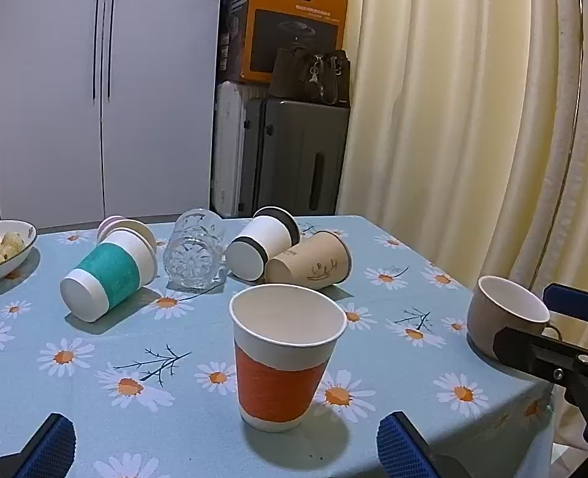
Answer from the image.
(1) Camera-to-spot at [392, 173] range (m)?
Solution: 1.31
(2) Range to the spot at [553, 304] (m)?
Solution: 0.22
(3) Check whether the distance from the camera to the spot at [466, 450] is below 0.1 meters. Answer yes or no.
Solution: no
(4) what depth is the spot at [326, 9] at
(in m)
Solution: 1.38
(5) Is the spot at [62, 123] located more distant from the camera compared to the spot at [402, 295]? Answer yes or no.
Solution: yes
